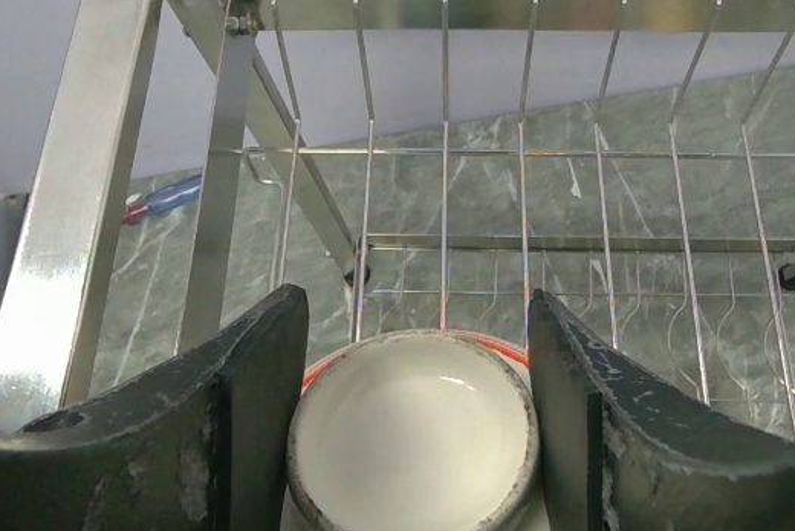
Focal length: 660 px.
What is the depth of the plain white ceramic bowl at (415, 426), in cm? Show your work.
Real size ~ 4.4 cm
Opposite edges: (293, 418), (526, 492)
Size in the image = sqrt((526 - 293)**2 + (492 - 418)**2) = 244 px
Distance = focal length * real size / size in the image = 660 * 4.4 / 244 = 11.9 cm
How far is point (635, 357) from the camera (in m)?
0.56
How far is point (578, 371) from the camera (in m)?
0.10
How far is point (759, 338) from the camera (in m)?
0.56
